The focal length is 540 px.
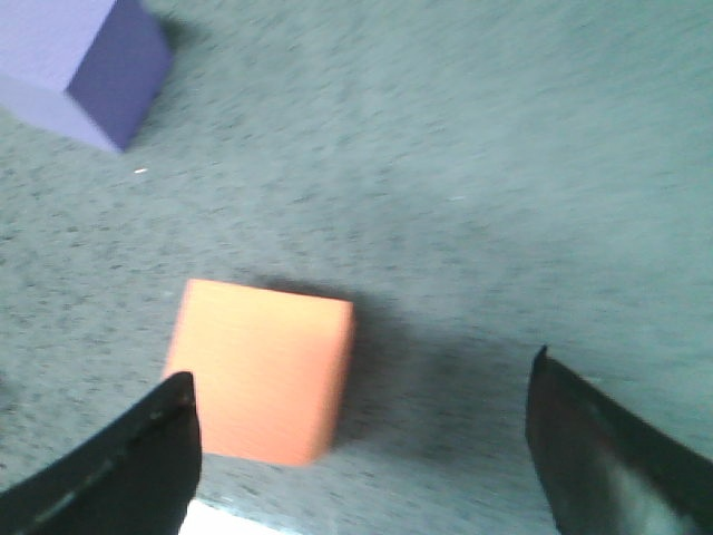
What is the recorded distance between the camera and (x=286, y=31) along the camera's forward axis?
0.306 metres

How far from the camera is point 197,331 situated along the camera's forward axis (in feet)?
0.633

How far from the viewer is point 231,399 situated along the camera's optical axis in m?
0.186

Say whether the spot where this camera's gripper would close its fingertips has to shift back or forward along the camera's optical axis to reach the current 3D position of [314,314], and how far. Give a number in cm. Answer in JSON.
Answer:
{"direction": "forward", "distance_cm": 7.8}

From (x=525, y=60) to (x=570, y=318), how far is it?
14.2 cm

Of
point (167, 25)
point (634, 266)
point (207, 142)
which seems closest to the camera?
point (634, 266)

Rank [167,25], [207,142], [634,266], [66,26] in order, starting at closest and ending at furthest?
[66,26], [634,266], [207,142], [167,25]

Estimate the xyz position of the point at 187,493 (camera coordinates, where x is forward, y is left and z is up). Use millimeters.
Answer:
(106, 33, -46)

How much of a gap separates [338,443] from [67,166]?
193 mm

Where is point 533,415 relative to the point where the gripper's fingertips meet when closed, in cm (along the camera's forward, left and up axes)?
(-0.5, -3.5, -0.1)

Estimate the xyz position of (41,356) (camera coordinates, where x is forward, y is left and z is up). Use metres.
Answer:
(0.253, 0.147, -0.046)

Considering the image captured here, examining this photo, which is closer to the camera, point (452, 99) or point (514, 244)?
point (514, 244)

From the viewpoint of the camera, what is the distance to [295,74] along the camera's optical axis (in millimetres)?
298

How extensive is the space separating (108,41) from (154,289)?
0.112 m

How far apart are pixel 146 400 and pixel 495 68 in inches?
10.27

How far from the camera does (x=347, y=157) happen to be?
0.928 feet

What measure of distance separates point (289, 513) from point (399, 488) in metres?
0.048

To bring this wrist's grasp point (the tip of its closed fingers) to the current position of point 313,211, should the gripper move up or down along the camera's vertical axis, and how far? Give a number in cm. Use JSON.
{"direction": "up", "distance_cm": 5.4}

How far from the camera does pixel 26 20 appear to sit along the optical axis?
0.768 ft

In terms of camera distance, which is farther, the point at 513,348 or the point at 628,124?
the point at 628,124

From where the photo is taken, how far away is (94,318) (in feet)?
0.847

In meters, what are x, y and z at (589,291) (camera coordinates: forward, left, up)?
(0.261, -0.109, -0.017)

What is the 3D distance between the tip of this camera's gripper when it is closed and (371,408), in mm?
132

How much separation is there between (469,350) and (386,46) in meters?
0.171

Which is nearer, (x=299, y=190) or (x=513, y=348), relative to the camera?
(x=513, y=348)

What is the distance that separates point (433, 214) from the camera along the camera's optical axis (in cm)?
27.3

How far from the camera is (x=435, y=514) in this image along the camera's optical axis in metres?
0.232
